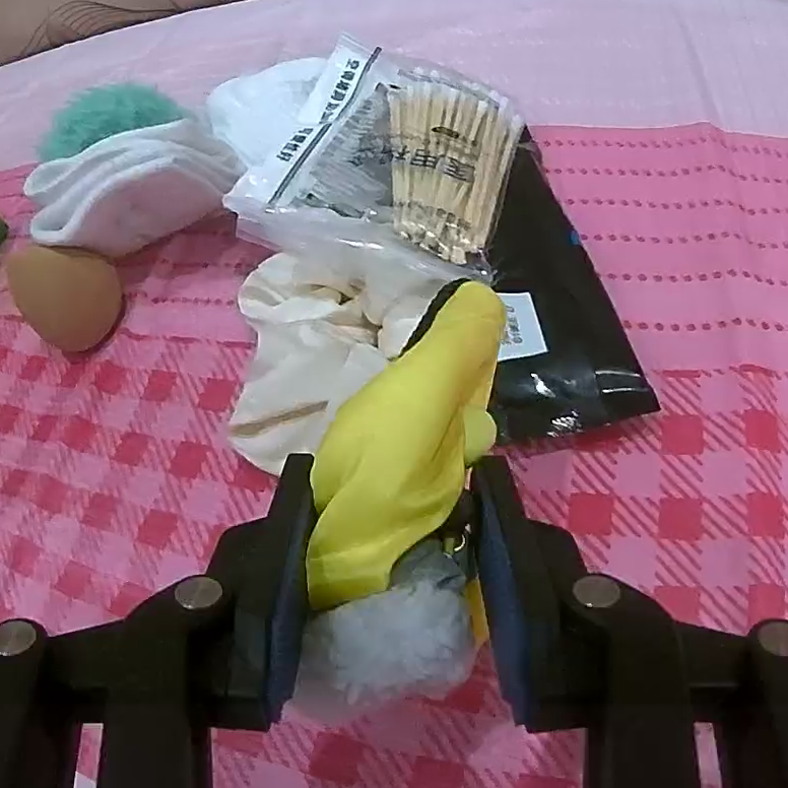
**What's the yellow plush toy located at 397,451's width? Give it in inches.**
1.0 inches

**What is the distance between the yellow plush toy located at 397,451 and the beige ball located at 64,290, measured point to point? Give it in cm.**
18.2 centimetres

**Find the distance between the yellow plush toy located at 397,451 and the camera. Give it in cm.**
9.9 centimetres

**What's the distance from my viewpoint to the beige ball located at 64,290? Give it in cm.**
22.1 centimetres

